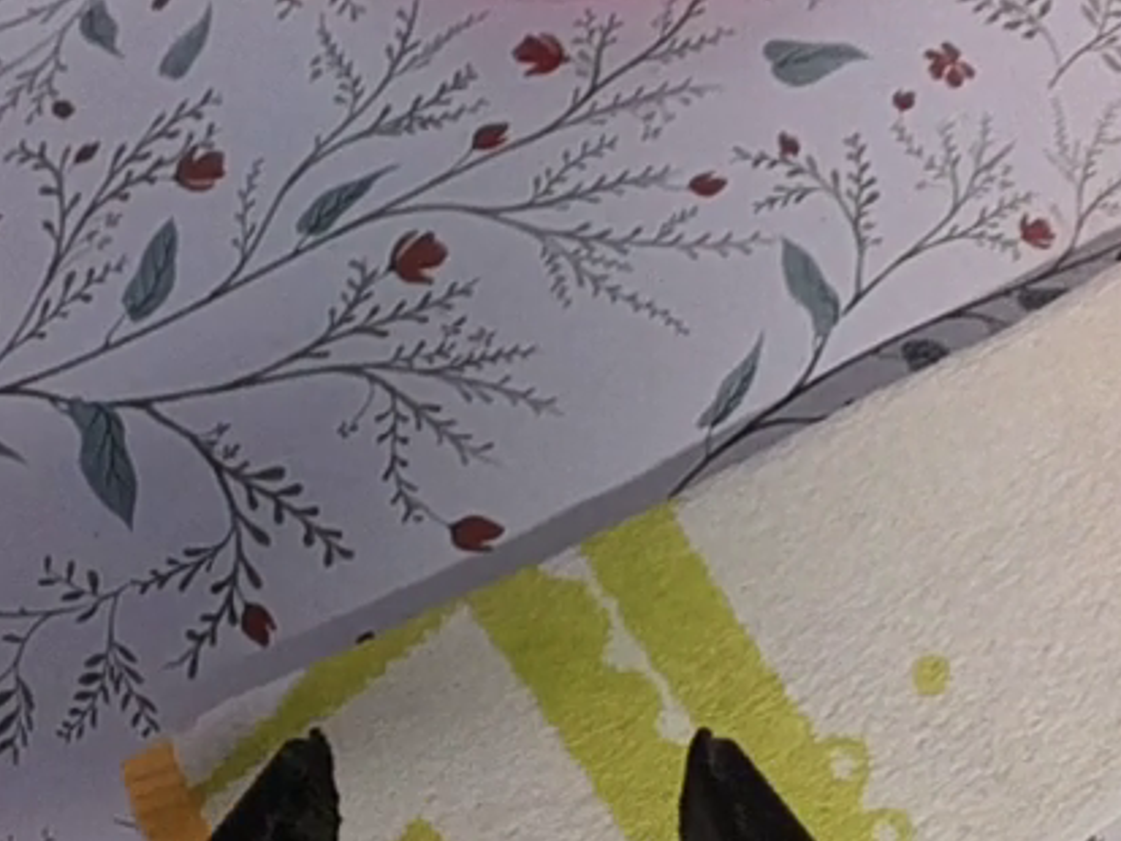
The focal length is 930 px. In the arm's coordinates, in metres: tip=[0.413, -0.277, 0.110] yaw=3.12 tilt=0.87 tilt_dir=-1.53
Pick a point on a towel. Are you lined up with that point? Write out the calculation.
Towel: pixel (983, 603)
Where the gripper would land, going straight down: (543, 741)
Gap right in the image ≈ 0.105 m
Gap up in the image ≈ 0.025 m
Image right, in the arm's axes = (cos(yaw), sin(yaw)) = (cos(3.12), sin(3.12)) = (-1.000, 0.022)
Image up, in the arm's axes = (-sin(yaw), cos(yaw)) = (-0.022, -1.000)
Move = gap right × image right + gap up × image up = 0.105 × (-1.000, 0.022) + 0.025 × (-0.022, -1.000) = (-0.106, -0.023) m
Goal = tip + move = (0.413, -0.277) + (-0.106, -0.023) = (0.307, -0.300) m
Distance to move = √((-0.106)² + (-0.023)²) = 0.108 m
Lined up (within 0.02 m)? 0.108 ≥ 0.02, so no
